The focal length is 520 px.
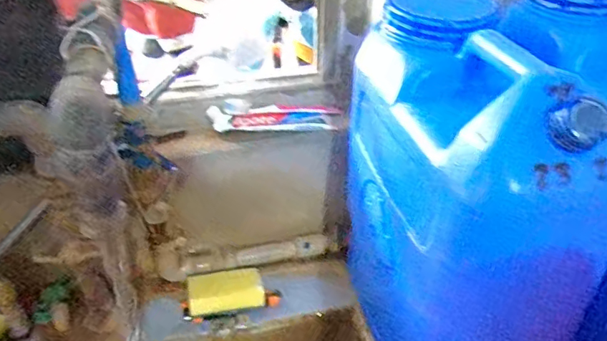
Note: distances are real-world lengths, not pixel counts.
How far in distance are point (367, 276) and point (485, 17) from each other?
32.4 cm

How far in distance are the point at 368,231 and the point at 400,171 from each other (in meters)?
0.128

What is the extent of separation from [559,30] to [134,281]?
25.29 inches

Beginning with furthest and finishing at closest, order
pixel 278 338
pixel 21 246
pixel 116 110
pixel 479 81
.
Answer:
1. pixel 278 338
2. pixel 21 246
3. pixel 116 110
4. pixel 479 81

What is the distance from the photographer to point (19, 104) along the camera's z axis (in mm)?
511

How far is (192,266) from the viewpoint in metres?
0.770

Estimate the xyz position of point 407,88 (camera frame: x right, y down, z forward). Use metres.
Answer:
(0.104, -0.082, 0.516)

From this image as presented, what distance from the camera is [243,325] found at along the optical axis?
2.357 feet

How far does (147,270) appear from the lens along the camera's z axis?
753mm

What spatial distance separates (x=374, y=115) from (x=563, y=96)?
0.213 metres

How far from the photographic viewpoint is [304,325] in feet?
2.415

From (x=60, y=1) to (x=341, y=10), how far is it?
0.395m

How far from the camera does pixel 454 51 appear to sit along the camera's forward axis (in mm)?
514

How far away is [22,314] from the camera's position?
0.688 metres

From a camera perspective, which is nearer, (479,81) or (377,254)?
(479,81)

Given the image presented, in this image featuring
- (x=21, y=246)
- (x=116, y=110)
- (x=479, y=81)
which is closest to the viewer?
(x=479, y=81)

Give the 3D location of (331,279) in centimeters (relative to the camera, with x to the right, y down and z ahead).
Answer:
(4.4, 17.2, 81.8)

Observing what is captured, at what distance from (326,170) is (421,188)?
0.318m

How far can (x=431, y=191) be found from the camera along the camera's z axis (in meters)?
0.449

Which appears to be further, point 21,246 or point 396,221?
point 21,246

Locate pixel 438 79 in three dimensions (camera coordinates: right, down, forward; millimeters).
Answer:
(134, -91, 513)

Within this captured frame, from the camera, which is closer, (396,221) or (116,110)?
(396,221)

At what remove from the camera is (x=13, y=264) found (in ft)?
2.188
